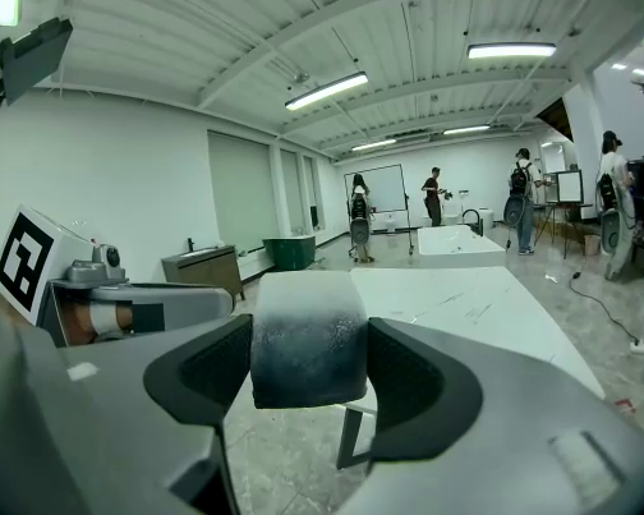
[INFO] depth at point <150, 115> (cm): 145
[INFO] lens-to-point <143, 267> distance (cm): 169
[INFO] measured depth of point <474, 205> (cm): 408
[INFO] point <355, 263> depth value (cm): 340
